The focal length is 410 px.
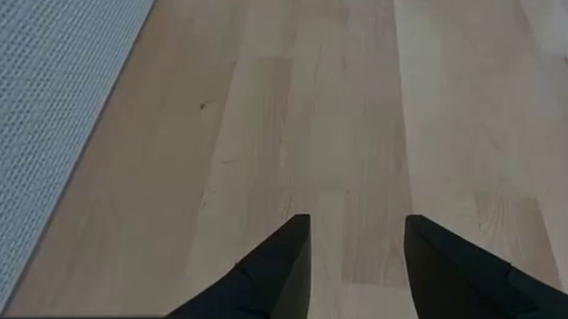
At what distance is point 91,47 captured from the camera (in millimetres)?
261

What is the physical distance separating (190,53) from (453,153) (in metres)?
0.213

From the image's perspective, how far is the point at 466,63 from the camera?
33.0cm

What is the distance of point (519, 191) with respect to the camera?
0.842ft

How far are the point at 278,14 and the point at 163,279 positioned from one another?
0.243 m

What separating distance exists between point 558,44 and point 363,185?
0.249 metres

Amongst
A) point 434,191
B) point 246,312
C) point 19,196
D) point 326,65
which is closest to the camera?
point 246,312

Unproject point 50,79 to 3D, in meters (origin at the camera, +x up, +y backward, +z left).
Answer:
(0.041, -0.223, 0.120)

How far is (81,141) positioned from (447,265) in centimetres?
24.7

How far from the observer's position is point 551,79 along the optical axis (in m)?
0.320

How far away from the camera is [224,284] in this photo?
0.069 meters

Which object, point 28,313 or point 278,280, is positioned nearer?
point 278,280

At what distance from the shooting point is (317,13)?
1.189 feet

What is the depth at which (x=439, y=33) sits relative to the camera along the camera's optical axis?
35.2 centimetres

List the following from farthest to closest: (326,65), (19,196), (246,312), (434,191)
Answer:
(326,65)
(434,191)
(19,196)
(246,312)

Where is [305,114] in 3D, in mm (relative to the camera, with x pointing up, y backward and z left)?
(32, -292, -16)

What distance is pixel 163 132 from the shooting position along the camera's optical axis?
0.921 ft

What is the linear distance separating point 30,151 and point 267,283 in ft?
0.629

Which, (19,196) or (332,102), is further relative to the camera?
(332,102)

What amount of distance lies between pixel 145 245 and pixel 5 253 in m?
0.062

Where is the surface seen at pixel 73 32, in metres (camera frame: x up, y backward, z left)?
(0.071, -0.239, 0.117)

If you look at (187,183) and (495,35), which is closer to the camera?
(187,183)

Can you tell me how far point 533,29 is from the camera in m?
0.360
